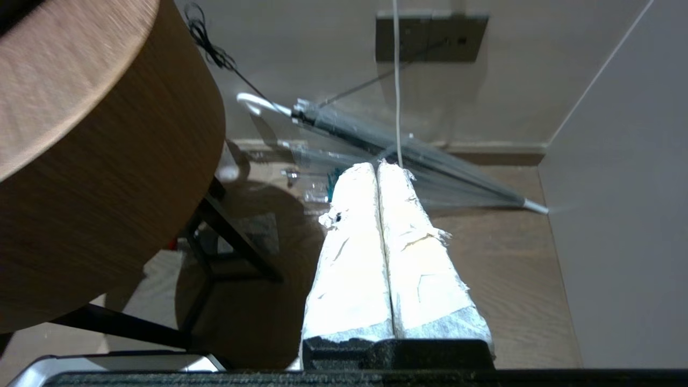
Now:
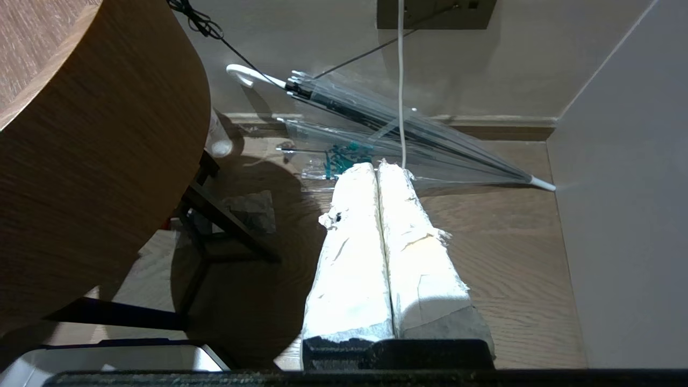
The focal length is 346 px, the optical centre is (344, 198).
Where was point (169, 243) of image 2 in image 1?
[175, 263]
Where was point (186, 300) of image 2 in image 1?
[190, 318]
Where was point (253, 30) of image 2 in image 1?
[263, 63]
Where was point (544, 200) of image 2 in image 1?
[537, 222]
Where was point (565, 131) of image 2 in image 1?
[554, 155]
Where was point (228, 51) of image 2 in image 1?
[240, 82]
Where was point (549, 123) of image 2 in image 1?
[539, 149]
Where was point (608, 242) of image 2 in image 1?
[599, 259]
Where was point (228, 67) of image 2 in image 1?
[238, 97]
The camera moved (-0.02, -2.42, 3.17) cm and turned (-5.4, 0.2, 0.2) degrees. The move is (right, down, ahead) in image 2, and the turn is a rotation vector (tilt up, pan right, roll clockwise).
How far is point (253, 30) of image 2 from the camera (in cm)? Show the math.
In image 1: (263, 63)
Lens distortion: small
Corrected for the turn = (263, 63) rotated by (5.4, -0.2, -0.2) degrees = (258, 24)
Disparity in y = 24 − 30 = -6 px, too small to triangulate
Estimated depth ≈ 57.6 cm
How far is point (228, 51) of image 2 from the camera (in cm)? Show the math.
In image 1: (240, 82)
Lens distortion: small
Corrected for the turn = (240, 82) rotated by (5.4, -0.2, -0.2) degrees = (234, 45)
Disparity in x = 234 − 228 = 6 px, too small to triangulate
Estimated depth ≈ 62.3 cm
